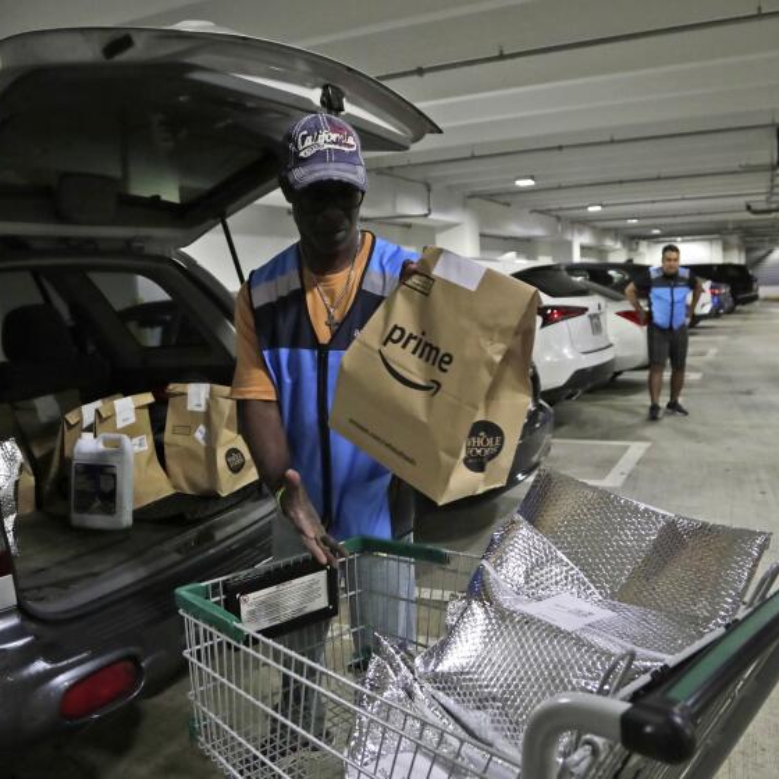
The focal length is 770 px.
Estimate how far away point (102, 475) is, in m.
2.906
